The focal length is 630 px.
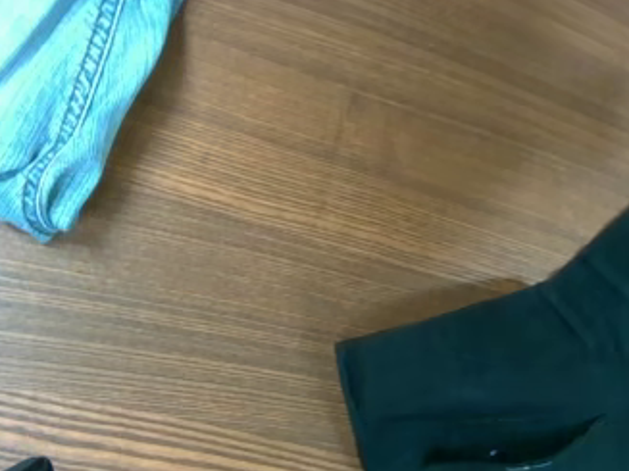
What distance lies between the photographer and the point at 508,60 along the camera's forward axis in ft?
1.478

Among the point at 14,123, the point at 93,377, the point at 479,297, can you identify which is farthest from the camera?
the point at 479,297

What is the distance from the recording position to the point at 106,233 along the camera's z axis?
34.8 centimetres

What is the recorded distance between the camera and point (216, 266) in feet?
1.189

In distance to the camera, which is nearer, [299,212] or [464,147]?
[299,212]

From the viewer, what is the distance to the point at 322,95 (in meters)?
0.401

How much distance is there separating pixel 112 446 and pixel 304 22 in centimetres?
27.7

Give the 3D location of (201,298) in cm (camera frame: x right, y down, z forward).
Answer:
(-6.3, 3.6, 35.7)

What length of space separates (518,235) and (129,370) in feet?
0.874

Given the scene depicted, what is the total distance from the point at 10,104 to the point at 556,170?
1.145 ft

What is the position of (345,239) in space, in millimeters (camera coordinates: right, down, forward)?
(20, 3, 389)

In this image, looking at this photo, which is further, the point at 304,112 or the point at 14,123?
the point at 304,112

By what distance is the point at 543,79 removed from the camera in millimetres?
458

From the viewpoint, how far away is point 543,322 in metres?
0.415

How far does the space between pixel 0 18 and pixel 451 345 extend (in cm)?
29.9

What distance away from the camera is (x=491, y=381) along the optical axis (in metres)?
0.390

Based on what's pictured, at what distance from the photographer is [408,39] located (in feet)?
1.403

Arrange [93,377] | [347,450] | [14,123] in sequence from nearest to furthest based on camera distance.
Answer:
[14,123] < [93,377] < [347,450]

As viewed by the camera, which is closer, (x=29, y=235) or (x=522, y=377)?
(x=29, y=235)

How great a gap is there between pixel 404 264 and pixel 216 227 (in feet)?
0.395

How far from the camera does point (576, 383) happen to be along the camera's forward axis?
412mm

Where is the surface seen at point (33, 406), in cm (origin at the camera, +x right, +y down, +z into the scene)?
(-14.1, 8.7, 32.3)

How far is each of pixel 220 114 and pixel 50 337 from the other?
6.12 inches
